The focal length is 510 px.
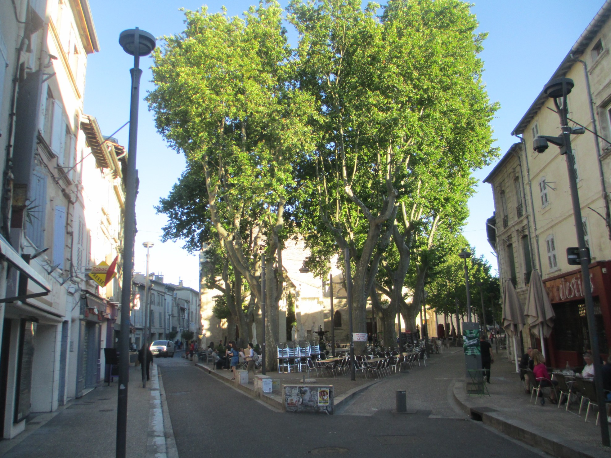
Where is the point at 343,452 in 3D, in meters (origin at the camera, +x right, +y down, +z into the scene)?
(0.58, 3.42, 7.78)

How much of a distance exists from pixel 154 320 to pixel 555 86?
6293cm

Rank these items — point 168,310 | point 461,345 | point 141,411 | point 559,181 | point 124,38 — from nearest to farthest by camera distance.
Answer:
point 124,38, point 141,411, point 559,181, point 461,345, point 168,310

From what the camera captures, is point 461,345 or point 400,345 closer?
point 400,345

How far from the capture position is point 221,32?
67.0 ft

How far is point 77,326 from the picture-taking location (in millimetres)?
15911

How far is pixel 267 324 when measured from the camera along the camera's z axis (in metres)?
23.7

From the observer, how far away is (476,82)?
80.9 feet

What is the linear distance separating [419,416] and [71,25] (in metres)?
13.7

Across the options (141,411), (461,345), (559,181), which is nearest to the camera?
(141,411)

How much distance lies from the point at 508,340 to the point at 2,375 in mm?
25283

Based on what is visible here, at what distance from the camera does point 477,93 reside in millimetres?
23529

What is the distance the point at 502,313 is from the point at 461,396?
4.82m

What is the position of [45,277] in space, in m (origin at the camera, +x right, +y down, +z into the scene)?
(-5.83, 1.10, 11.40)

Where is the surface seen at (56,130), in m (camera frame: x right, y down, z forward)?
(-6.35, -2.52, 13.02)

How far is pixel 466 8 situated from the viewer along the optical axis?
22.8 meters

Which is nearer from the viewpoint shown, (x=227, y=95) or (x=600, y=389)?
(x=600, y=389)

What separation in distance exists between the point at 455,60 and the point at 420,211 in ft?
24.7

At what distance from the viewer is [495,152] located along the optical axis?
83.2ft

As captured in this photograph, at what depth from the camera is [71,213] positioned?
15366 millimetres

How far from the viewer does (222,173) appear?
21.8 metres

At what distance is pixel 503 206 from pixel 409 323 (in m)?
10.8

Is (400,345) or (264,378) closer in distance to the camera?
(264,378)
